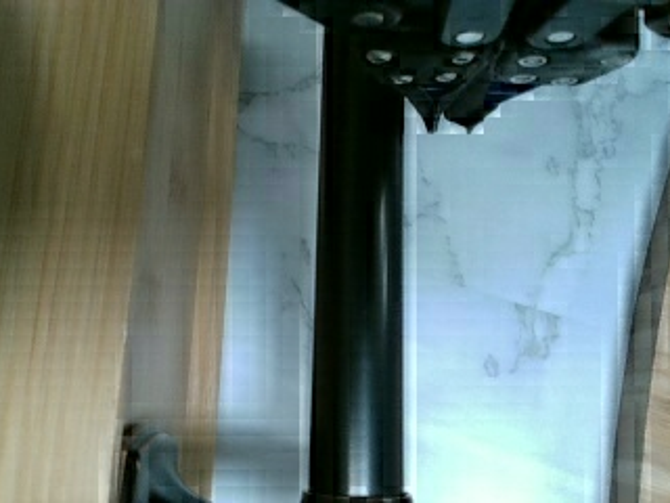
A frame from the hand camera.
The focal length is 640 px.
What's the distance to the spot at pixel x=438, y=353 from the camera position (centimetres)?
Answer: 20.7 centimetres
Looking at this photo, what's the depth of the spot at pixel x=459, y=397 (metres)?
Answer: 0.204 metres
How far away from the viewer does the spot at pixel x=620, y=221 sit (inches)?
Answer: 8.5 inches
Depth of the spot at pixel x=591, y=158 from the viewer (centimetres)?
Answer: 22.0 centimetres
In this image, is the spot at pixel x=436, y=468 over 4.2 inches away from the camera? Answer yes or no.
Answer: Yes
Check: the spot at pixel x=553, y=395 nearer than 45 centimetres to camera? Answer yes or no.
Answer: Yes
